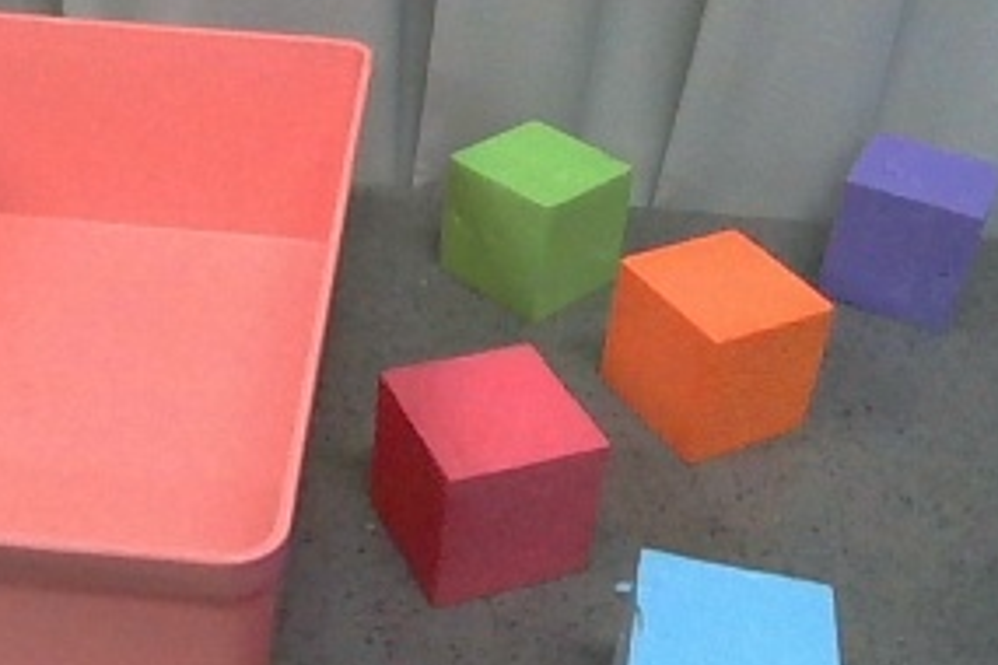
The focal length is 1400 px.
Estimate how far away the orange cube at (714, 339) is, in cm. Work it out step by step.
Actual size ~ 9.7 cm
Edge pixels: (630, 255), (796, 421)
Size in pixels = sqrt((796 - 630)**2 + (421 - 255)**2) = 235 px
Distance from the camera = focal length * actual size / size in pixels = 1400 * 9.7 / 235 = 57.8 cm
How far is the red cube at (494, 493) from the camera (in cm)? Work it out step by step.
Actual size ~ 8.2 cm
Edge pixels: (464, 357), (515, 585)
Size in pixels = sqrt((515 - 464)**2 + (585 - 357)**2) = 234 px
Distance from the camera = focal length * actual size / size in pixels = 1400 * 8.2 / 234 = 49.1 cm
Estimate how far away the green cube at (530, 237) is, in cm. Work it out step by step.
Actual size ~ 9.0 cm
Edge pixels: (520, 312), (547, 128)
Size in pixels = sqrt((547 - 520)**2 + (312 - 128)**2) = 186 px
Distance from the camera = focal length * actual size / size in pixels = 1400 * 9.0 / 186 = 67.7 cm
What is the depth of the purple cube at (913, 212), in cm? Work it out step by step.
Actual size ~ 8.3 cm
Edge pixels: (880, 314), (935, 148)
Size in pixels = sqrt((935 - 880)**2 + (314 - 148)**2) = 175 px
Distance from the camera = focal length * actual size / size in pixels = 1400 * 8.3 / 175 = 66.4 cm
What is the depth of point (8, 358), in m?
0.589
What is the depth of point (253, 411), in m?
0.568
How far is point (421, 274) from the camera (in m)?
0.675
